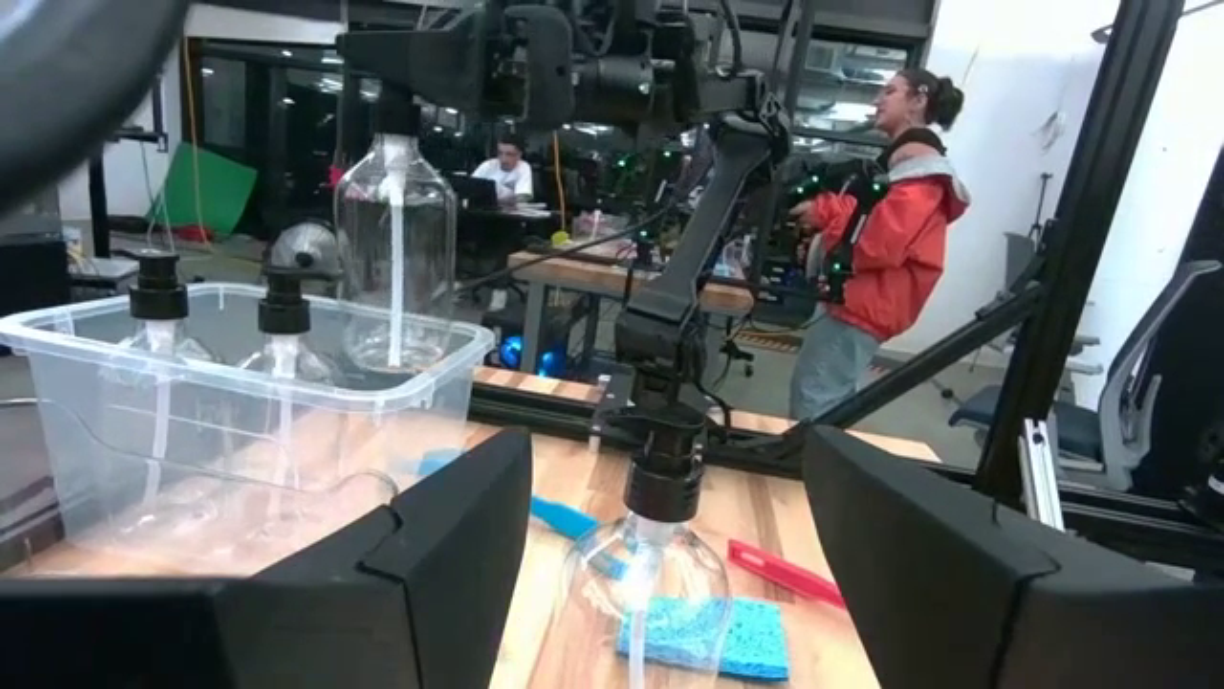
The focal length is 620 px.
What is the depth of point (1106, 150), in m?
0.522
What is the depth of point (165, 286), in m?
0.355
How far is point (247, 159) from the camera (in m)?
4.738
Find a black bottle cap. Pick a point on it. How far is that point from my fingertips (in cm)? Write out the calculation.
Where the fingertips would meet: pixel (674, 458), depth: about 11.0 cm
Black bottle cap: pixel (159, 295), depth: about 35.4 cm
Forward = object depth - fingertip depth = 35.4 - 11.0 = 24.4 cm
Right of the fingertips: about -27.4 cm
Down from the fingertips: about -5.0 cm
Total distance = sqrt(forward^2 + right^2 + down^2) = sqrt(24.4^2 + (-27.4)^2 + (-5.0)^2) = 37.0 cm
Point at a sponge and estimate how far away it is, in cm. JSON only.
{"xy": [754, 661], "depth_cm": 36.0}
